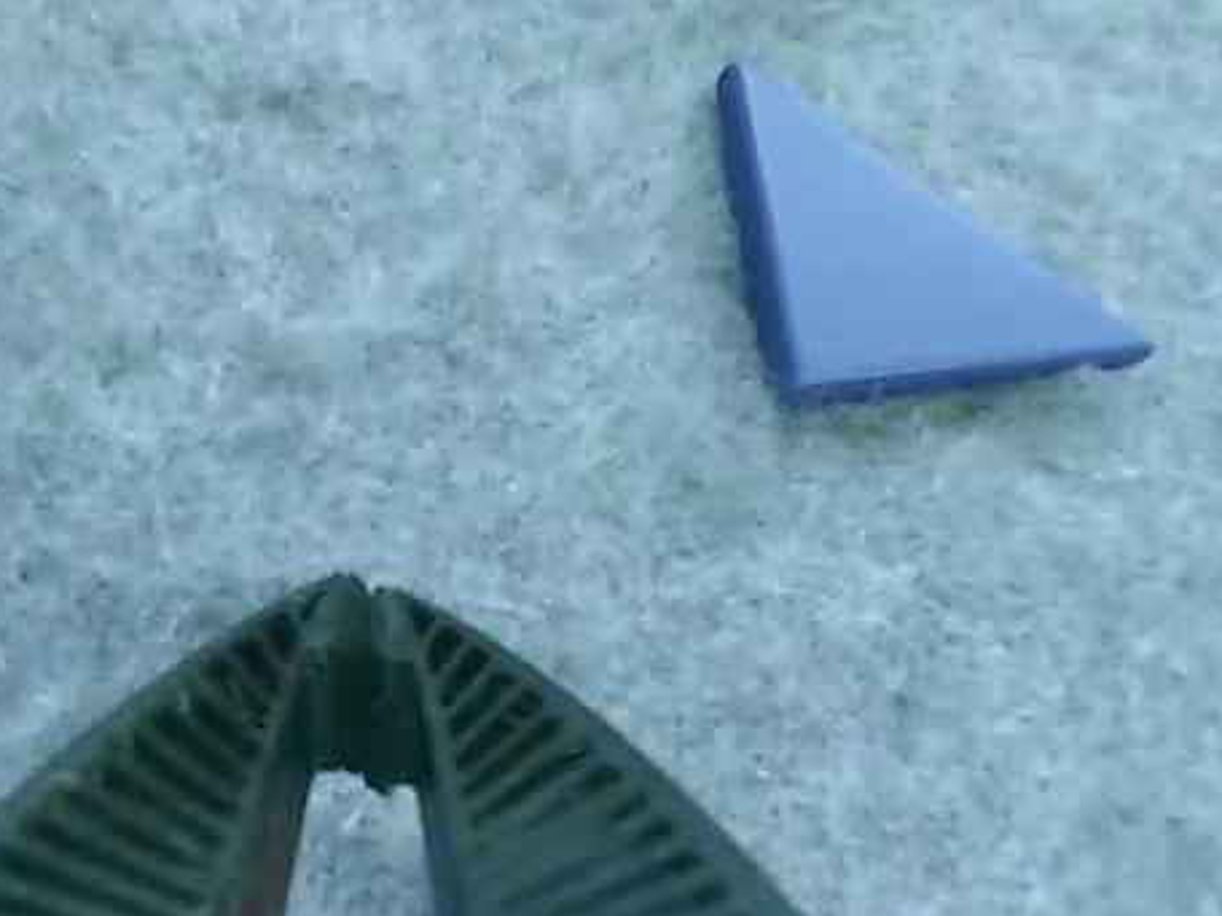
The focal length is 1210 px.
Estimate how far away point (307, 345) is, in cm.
15.5
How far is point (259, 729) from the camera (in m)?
0.10
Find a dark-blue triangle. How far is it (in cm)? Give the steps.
Location: (882, 296)
Edges: (804, 405), (946, 199)
Span in the image = √((946 − 804)² + (405 − 199)²) = 250 px
True span ≈ 3.4 cm
Depth = focal length × true span ÷ span in the image = 1210 × 3.4 ÷ 250 = 16.5 cm
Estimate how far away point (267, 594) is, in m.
0.15
